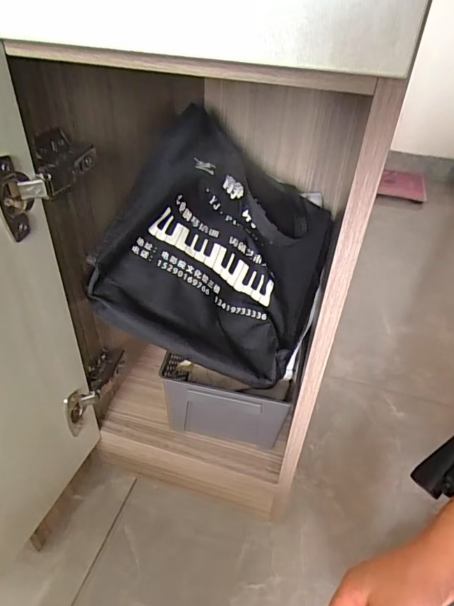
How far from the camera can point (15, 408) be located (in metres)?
0.379

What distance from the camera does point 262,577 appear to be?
1.667 feet

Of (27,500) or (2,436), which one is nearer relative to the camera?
(2,436)

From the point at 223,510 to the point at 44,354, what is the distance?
33.9 centimetres

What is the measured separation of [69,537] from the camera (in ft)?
1.738

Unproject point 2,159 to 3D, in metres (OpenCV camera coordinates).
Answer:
(-0.161, -0.103, 0.291)

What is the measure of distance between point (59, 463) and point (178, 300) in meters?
0.231

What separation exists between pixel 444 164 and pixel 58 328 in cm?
164.1

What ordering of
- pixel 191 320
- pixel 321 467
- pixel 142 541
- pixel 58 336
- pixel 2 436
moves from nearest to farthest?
pixel 2 436 → pixel 58 336 → pixel 191 320 → pixel 142 541 → pixel 321 467

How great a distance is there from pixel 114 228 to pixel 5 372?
0.579ft

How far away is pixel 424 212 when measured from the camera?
4.414 ft

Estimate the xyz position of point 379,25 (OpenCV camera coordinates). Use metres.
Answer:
(0.074, -0.134, 0.198)

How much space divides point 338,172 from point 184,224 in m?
0.351

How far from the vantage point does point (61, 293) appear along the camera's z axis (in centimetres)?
39.7

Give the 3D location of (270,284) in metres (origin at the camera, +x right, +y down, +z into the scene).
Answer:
(0.057, -0.024, 0.532)

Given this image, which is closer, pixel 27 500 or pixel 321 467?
pixel 27 500

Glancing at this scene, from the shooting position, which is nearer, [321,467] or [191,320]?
[191,320]

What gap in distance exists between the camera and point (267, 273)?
541 mm

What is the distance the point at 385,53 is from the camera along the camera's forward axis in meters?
0.203

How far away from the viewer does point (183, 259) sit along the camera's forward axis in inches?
18.88

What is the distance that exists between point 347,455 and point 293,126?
520 mm

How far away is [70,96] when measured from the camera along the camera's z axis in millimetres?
366

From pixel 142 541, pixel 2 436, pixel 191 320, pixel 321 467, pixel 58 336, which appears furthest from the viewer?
pixel 321 467
